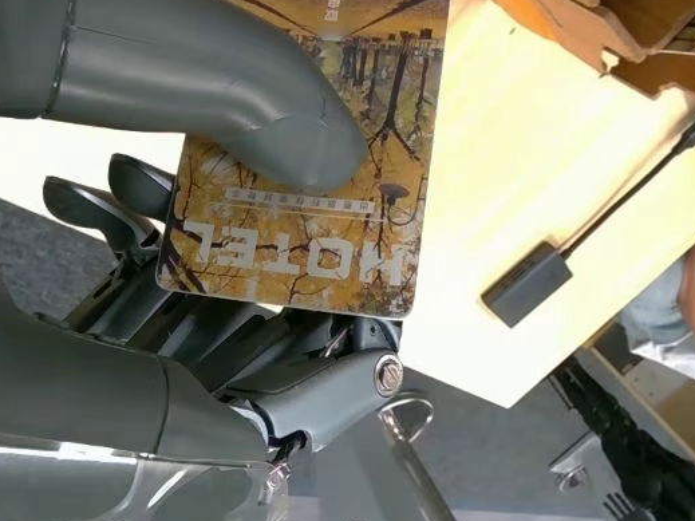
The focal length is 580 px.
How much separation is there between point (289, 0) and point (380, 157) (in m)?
0.042

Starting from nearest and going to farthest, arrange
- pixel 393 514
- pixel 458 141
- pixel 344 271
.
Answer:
pixel 344 271 → pixel 458 141 → pixel 393 514

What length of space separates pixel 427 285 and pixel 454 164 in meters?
0.100

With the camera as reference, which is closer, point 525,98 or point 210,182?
point 210,182

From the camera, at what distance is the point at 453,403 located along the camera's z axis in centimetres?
220.3

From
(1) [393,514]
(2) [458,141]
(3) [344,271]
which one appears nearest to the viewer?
(3) [344,271]

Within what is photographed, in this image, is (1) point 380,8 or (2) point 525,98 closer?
(1) point 380,8

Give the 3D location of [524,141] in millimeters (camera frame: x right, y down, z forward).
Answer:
(110, -75, 358)

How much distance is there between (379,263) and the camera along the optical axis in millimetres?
120

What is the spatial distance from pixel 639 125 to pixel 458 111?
16.4 cm

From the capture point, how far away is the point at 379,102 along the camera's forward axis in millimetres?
123

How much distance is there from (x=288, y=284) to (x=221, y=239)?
0.057 feet

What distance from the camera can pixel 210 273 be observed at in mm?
121

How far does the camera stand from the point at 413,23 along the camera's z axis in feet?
0.410

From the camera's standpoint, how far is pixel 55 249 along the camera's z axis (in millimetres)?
1073

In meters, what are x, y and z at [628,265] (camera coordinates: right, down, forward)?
(0.256, 0.005, 0.524)

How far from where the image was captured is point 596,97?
36.3cm

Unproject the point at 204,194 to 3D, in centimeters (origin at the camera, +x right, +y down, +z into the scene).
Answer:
(-3.1, -1.4, 12.3)

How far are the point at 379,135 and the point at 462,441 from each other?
2.477 m

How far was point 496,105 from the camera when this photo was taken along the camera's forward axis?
0.329 metres

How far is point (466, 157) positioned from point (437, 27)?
8.95 inches

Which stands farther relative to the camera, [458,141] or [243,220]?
[458,141]

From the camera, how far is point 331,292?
0.120 metres
